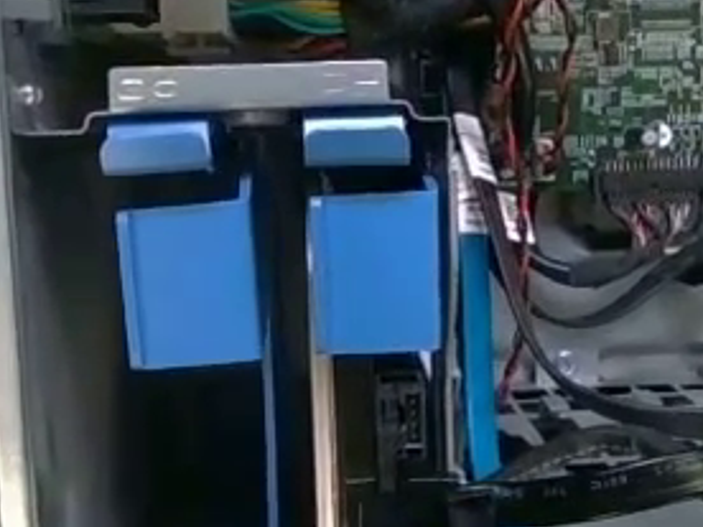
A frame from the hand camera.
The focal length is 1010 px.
Please verify whether the lens is less than 0.1 m from the surface at (301, 220). Answer: nope
Depth check: which is nearer the camera, the surface at (694, 77) or the surface at (64, 184)? Answer: the surface at (64, 184)
I need the actual distance from the surface at (64, 184) to the surface at (694, 77), not the on-screen one. Answer: 0.202 m
